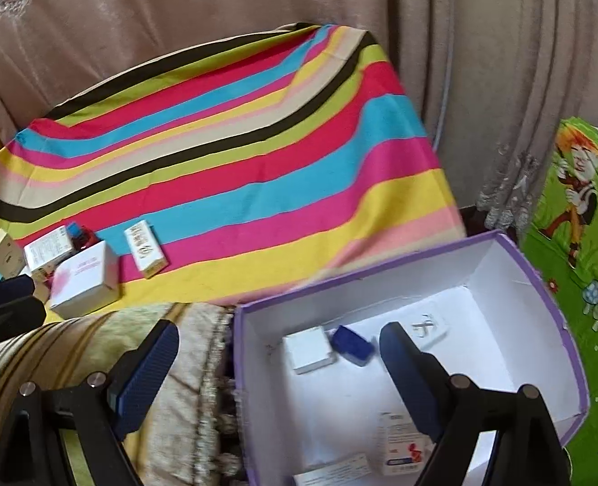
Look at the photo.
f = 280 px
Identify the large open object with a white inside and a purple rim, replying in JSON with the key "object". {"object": "open box"}
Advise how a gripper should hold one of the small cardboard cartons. Gently, by opposite sides, without crushing it.
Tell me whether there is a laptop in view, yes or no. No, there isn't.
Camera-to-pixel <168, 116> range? Approximately 54.2 cm.
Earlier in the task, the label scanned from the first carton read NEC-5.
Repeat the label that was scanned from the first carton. The label scanned from the first carton was NEC-5.
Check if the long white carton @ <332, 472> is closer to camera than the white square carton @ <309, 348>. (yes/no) Yes.
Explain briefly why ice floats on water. Ice floats because it is less dense than liquid water.
